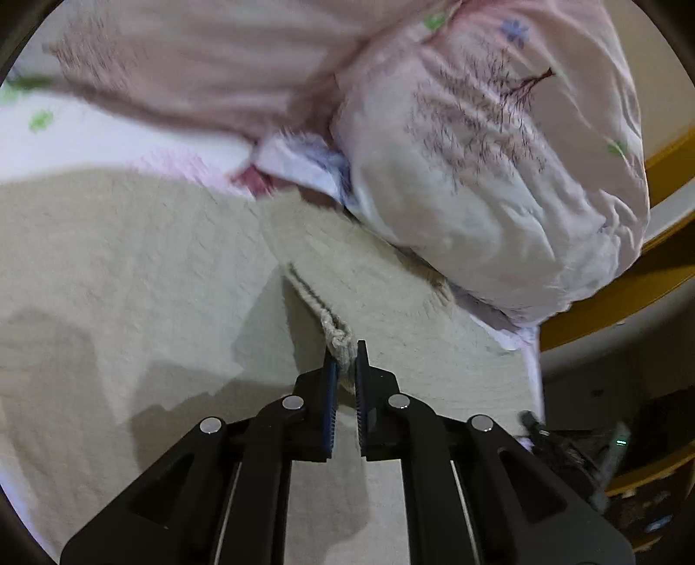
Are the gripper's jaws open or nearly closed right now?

Nearly closed

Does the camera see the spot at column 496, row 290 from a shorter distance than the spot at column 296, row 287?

no

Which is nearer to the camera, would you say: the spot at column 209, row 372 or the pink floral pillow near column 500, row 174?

spot at column 209, row 372

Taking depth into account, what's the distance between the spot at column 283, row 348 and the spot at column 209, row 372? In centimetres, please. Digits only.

4.5

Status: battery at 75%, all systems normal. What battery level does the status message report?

The battery level is reported as 75%.

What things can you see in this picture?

There is a beige garment pinched by a black gripper, with pink floral pillows and a flowered sheet on a bed.

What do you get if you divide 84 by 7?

Twelve

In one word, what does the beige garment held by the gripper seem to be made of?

Fabric

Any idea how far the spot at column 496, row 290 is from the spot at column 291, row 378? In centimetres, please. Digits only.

25.4

